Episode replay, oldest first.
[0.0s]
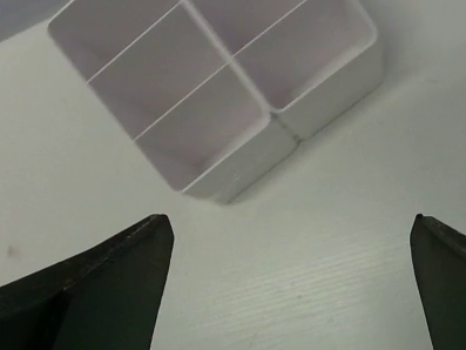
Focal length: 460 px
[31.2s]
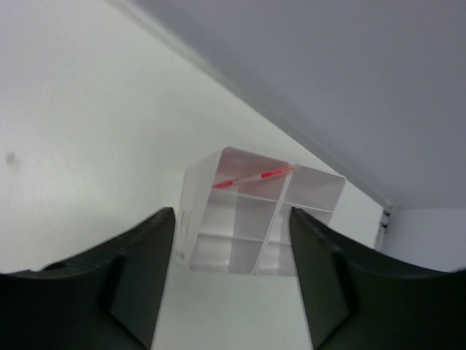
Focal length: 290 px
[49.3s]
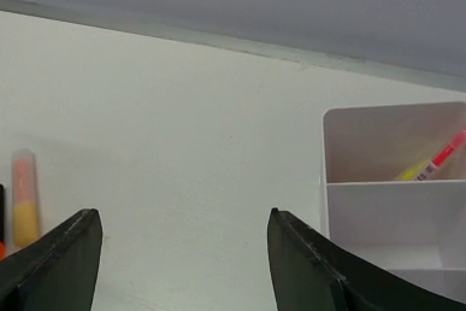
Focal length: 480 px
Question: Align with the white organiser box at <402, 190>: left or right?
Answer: right

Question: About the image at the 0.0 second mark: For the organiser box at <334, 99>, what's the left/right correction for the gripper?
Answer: 3.4 cm right

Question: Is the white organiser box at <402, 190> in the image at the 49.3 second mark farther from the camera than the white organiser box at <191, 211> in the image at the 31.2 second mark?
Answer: no

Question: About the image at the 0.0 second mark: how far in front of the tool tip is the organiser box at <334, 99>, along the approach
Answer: approx. 18.9 cm

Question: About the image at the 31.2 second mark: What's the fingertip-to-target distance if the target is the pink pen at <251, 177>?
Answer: approx. 23.6 cm

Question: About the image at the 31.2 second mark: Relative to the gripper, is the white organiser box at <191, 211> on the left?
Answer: yes

